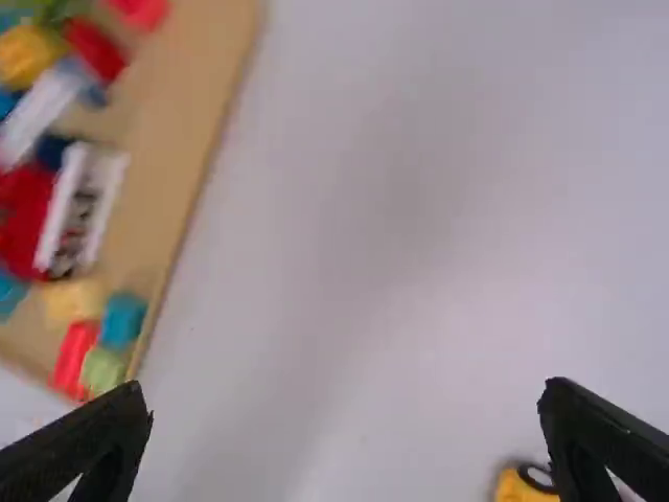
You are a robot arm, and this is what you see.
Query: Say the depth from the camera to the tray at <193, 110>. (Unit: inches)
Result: approx. 12.5 in
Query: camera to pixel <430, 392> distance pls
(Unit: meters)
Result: approx. 0.306 m
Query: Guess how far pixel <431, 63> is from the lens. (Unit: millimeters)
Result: approx. 285 mm
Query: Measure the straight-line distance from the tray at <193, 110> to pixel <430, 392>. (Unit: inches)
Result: approx. 11.2 in
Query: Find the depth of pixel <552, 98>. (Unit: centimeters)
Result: approx. 27.2 cm
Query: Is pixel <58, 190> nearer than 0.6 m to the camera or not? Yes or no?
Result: yes
